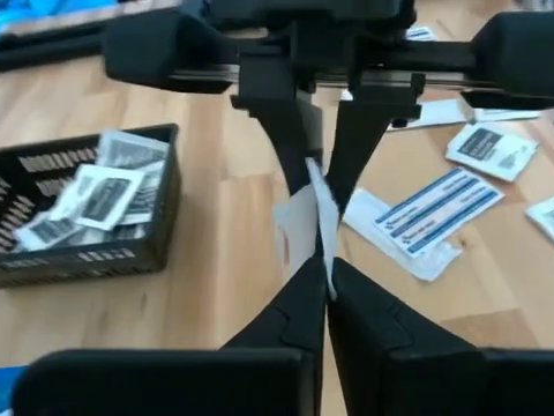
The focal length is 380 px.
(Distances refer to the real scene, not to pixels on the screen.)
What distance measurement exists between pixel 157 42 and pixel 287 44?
54 millimetres

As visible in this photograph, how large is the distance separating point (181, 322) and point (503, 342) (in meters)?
0.188

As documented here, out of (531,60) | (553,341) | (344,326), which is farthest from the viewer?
(553,341)

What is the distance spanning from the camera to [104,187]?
0.909ft

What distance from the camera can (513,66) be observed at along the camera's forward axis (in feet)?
0.383

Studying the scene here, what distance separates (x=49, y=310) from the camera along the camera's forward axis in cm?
26.0

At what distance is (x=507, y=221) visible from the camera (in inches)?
9.64

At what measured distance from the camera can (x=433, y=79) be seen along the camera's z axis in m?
0.144

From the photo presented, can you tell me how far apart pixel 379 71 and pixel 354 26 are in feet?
0.079

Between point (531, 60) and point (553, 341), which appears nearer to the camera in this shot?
point (531, 60)

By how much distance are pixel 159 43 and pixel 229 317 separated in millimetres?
158

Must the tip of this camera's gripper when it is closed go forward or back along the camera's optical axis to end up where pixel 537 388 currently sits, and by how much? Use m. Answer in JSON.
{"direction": "back", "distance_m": 0.074}

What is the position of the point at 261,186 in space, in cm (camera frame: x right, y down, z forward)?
(-1.2, -1.7, 30.6)

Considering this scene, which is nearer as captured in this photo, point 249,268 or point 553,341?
point 553,341

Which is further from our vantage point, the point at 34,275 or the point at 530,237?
the point at 34,275

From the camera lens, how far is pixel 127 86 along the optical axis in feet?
1.497

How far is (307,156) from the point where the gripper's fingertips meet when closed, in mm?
75

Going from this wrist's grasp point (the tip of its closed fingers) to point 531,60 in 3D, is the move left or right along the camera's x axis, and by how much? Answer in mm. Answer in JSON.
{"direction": "right", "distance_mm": 66}

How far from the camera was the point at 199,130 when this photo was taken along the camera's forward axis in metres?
0.373

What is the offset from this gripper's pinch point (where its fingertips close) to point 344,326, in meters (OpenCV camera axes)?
(0.000, 0.006, -0.027)

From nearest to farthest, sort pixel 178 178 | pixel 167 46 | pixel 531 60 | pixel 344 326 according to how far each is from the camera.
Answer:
pixel 344 326
pixel 531 60
pixel 167 46
pixel 178 178

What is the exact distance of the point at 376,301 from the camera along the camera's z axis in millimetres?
76

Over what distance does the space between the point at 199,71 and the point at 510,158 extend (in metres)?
0.240

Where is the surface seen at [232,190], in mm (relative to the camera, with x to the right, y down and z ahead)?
(-36, -15, 309)

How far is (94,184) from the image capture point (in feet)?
0.920

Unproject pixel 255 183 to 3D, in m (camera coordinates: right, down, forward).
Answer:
(-0.017, -0.020, 0.310)

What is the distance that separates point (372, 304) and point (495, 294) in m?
0.181
